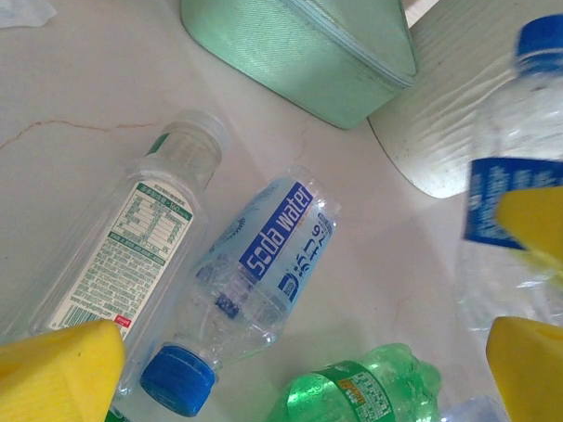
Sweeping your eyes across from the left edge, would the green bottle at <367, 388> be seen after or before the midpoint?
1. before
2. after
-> 2. after
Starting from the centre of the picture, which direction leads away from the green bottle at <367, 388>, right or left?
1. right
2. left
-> 2. left
